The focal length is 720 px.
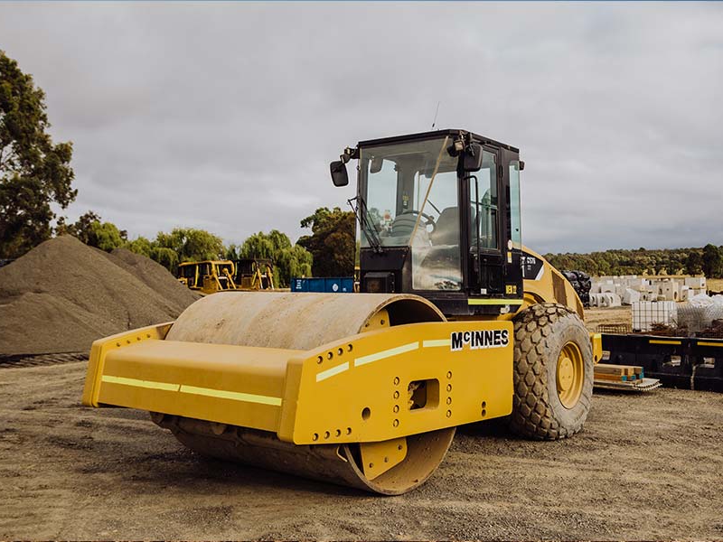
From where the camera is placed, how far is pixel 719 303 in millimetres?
12997

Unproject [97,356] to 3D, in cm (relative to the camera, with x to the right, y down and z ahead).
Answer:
(-185, 60, 504)

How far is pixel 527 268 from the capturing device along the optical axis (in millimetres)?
7307

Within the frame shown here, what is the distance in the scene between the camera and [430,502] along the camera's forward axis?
4.71 m

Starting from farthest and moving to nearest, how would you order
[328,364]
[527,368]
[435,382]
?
[527,368] > [435,382] > [328,364]

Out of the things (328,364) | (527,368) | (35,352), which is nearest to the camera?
(328,364)

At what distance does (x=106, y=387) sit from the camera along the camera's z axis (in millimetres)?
4987

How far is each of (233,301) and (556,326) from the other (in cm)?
292

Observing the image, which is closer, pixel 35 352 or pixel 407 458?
pixel 407 458

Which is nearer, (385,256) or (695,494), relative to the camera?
(695,494)

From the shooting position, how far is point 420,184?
6198mm

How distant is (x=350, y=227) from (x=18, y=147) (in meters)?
18.2

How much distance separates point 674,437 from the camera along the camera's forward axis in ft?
22.1

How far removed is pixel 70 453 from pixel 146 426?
1042 mm

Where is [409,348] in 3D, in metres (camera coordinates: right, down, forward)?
(0.31, 0.50, 4.67)

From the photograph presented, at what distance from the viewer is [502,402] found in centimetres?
562

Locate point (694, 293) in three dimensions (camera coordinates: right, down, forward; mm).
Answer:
(13687, 909, 29347)

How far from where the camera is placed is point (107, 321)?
16.7m

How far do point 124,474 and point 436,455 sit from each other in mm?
2348

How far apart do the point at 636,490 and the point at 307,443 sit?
252 cm

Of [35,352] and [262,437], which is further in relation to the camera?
[35,352]

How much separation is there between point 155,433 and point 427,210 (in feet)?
11.0

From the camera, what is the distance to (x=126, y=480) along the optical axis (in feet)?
17.3
